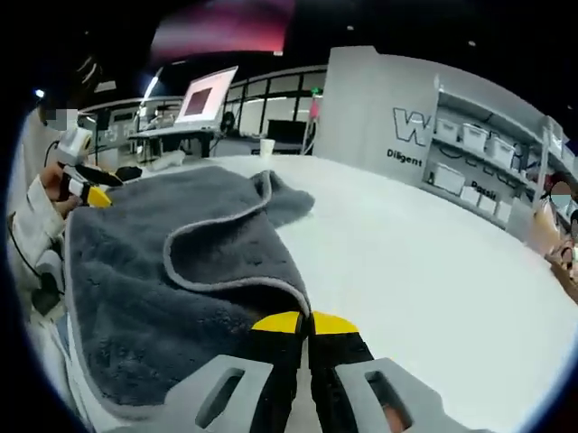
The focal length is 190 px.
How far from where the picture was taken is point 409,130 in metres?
2.090

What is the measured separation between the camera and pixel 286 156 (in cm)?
100.2

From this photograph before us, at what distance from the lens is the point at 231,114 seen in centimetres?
296.1

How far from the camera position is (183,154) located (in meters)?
0.523

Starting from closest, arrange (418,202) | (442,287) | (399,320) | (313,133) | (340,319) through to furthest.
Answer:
(340,319) < (399,320) < (442,287) < (418,202) < (313,133)

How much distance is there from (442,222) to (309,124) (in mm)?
2695

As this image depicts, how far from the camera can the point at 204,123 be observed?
551 millimetres

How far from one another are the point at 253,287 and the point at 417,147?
2785 mm

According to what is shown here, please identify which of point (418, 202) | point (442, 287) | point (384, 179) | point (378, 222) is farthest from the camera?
point (384, 179)

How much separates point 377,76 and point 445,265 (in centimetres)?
303.3

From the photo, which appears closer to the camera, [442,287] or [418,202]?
[442,287]

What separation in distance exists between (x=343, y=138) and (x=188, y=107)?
2.452 m

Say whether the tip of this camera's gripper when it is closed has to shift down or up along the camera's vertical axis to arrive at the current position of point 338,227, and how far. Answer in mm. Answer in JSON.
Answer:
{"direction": "up", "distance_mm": 50}

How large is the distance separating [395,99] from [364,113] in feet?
1.739

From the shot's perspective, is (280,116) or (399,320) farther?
(280,116)

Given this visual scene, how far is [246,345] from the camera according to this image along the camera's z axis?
0.069m

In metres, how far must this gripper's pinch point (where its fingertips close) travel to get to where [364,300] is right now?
0.052

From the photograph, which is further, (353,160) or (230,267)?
(353,160)

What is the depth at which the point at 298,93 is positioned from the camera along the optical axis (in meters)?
3.382

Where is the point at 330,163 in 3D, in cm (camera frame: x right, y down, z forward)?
(17.0, -33.0, 99.5)

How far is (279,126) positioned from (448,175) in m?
3.118

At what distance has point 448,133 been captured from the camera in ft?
4.770

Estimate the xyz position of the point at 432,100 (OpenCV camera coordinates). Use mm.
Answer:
(1814, -1699, 1726)

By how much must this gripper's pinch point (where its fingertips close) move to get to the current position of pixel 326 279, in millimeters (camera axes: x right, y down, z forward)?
(14, -4, 44)

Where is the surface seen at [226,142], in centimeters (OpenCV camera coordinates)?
(-103.7, -114.8, 238.2)

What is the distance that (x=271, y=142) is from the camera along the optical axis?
84.0 centimetres

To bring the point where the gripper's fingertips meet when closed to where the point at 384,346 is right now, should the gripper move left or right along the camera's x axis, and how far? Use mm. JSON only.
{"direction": "right", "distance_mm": 50}
